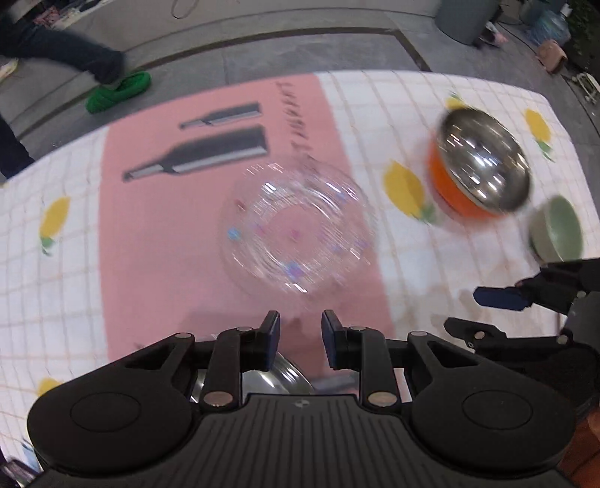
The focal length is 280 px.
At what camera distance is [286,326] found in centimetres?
25.8

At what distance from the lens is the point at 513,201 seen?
0.758 feet

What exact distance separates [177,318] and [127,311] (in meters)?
0.063

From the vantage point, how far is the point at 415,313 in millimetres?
265

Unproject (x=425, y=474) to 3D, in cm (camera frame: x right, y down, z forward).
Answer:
(2.3, 4.1, 3.5)

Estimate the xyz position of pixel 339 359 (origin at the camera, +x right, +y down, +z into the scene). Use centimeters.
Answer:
(1.5, 4.2, 10.1)

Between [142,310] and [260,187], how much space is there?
18.1cm

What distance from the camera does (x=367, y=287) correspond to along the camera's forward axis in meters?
0.269

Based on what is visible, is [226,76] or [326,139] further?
[226,76]

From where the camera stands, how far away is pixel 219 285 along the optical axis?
264mm

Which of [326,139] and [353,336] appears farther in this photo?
[326,139]

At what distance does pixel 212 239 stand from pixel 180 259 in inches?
1.56

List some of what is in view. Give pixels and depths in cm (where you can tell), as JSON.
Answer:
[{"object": "orange bowl", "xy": [480, 165], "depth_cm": 26.6}, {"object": "clear glass plate", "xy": [296, 229]}]

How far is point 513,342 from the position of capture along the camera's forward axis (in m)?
0.133

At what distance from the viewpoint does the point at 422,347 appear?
0.085 metres

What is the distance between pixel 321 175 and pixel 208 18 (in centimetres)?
121.4

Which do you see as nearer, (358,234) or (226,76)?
(358,234)

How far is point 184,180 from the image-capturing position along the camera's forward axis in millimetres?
286
